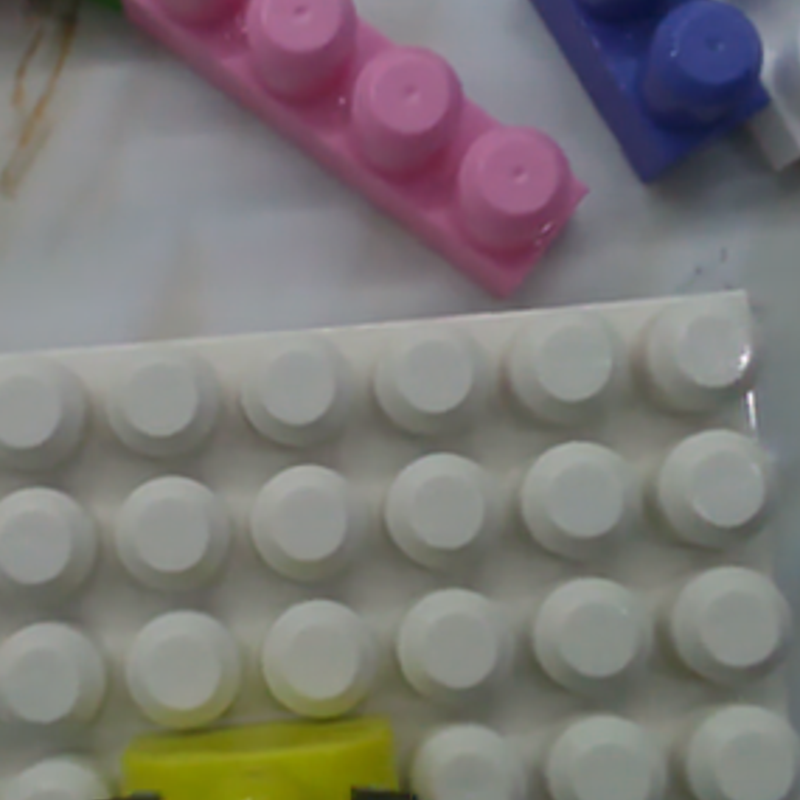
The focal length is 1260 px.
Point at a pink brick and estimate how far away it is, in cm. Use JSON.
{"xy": [470, 178], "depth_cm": 29.9}
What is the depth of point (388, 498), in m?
0.290
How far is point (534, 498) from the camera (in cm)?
28.7
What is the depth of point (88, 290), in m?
0.335
